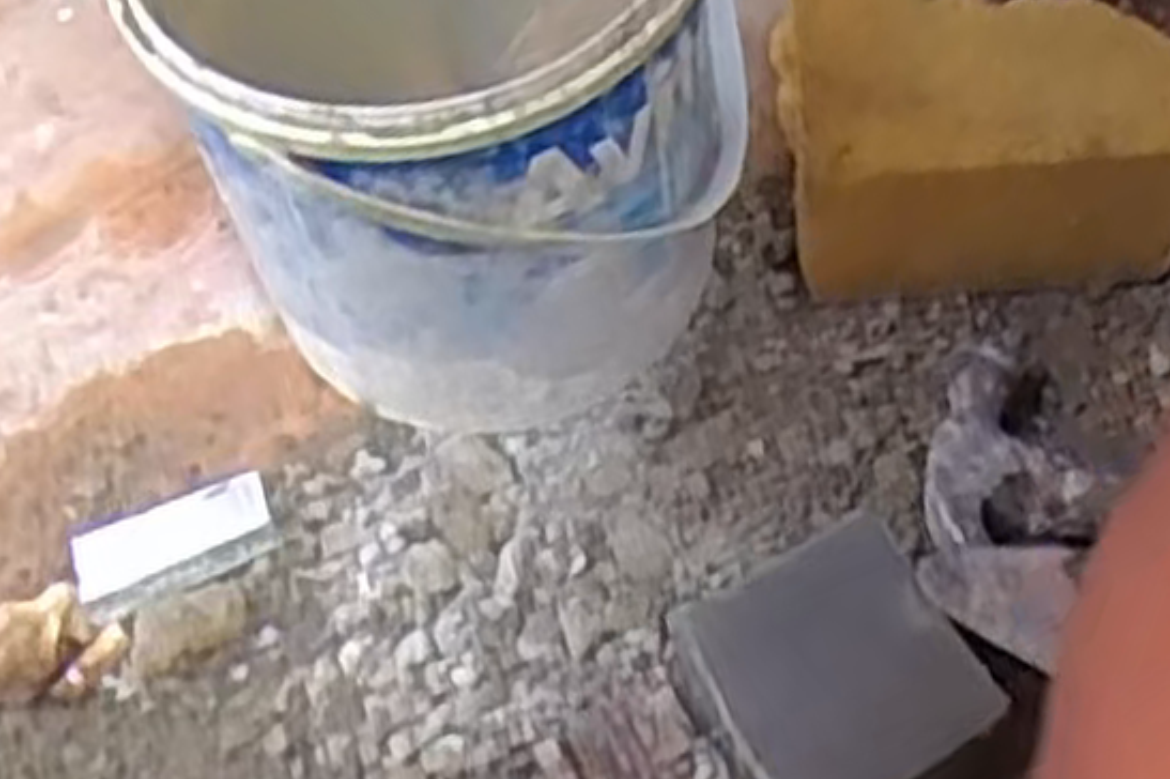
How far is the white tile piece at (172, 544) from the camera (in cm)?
58.5
